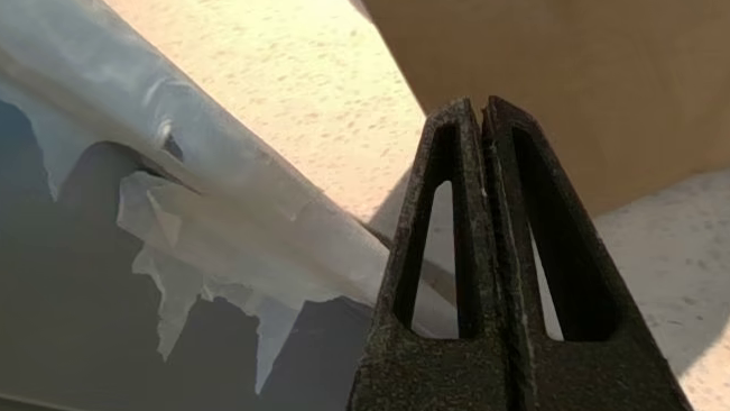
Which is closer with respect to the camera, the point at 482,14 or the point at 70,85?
the point at 70,85

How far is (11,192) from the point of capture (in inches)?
4.60

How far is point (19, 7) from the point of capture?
0.09 m

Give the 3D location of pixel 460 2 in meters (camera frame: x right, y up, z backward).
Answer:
(0.030, 0.064, -0.222)

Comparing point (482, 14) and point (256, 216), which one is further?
point (482, 14)

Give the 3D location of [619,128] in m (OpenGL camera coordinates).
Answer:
(0.094, 0.028, -0.259)

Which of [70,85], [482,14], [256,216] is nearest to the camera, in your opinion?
[70,85]

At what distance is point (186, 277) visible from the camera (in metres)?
0.15

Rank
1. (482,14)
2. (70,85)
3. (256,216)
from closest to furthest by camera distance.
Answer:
(70,85), (256,216), (482,14)

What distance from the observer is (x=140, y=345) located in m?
0.15

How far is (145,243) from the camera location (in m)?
0.14

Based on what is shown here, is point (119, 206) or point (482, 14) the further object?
point (482, 14)

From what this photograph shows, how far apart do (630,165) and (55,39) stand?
9.10 inches

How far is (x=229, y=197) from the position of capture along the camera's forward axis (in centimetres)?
13.8

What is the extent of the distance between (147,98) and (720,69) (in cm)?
20.7

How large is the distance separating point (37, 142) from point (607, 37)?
0.582 feet

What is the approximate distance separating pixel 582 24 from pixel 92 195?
0.16 metres

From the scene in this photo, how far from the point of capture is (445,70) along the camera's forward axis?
23.9 centimetres

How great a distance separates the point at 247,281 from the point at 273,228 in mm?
21

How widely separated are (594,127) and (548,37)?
0.05m

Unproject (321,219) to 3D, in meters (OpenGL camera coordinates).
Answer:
(-0.010, -0.003, -0.161)

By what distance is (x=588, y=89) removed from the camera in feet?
0.80

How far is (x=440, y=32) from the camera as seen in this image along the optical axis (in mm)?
229
